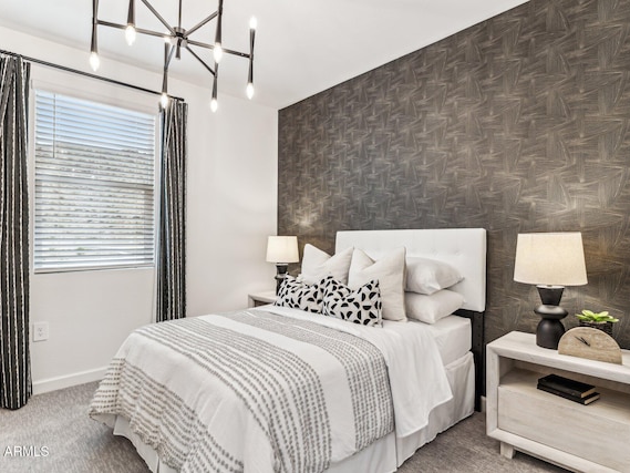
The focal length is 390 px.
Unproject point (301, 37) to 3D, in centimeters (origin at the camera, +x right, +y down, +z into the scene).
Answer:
(-10, -147, 291)

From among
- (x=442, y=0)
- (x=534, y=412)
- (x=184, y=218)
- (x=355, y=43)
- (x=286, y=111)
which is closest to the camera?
(x=534, y=412)

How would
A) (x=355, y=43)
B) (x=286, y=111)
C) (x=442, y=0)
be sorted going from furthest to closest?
(x=286, y=111) > (x=355, y=43) > (x=442, y=0)

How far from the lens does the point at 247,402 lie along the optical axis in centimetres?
147

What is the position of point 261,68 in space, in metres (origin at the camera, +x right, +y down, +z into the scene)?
(-0.46, -1.46, 3.44)

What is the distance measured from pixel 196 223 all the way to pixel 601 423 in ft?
11.0

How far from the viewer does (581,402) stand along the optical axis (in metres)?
1.88

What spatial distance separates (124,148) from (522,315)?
3.35m

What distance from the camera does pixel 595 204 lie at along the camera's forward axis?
218 centimetres

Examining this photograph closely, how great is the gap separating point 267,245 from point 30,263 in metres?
2.07

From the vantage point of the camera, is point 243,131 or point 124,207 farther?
point 243,131

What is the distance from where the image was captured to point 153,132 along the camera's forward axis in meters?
3.59

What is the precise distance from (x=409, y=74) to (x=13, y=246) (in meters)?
3.16

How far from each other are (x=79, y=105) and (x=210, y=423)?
286 centimetres

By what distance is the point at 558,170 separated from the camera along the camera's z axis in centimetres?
232

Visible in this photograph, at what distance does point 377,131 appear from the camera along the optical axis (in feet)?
11.1

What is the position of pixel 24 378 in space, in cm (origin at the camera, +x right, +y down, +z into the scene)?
(-202, 99, 279)

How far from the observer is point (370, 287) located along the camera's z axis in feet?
7.92

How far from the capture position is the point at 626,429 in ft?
5.66

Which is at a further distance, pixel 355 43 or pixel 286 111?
pixel 286 111

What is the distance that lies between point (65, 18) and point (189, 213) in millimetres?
1722

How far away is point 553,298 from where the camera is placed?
82.1 inches

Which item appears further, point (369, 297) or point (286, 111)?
point (286, 111)
